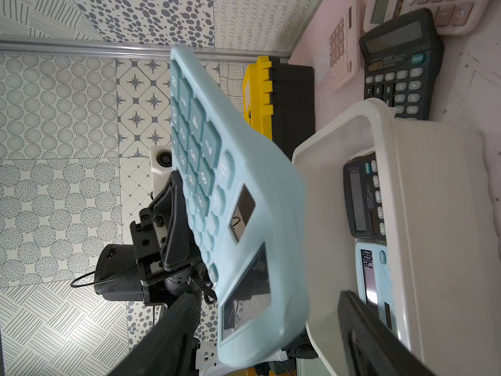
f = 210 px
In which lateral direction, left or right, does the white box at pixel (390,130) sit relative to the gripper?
Right

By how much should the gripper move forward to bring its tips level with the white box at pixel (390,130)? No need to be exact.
4 inches

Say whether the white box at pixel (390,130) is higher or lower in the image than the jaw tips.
Higher

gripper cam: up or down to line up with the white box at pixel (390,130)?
Up

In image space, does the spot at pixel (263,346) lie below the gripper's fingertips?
Yes

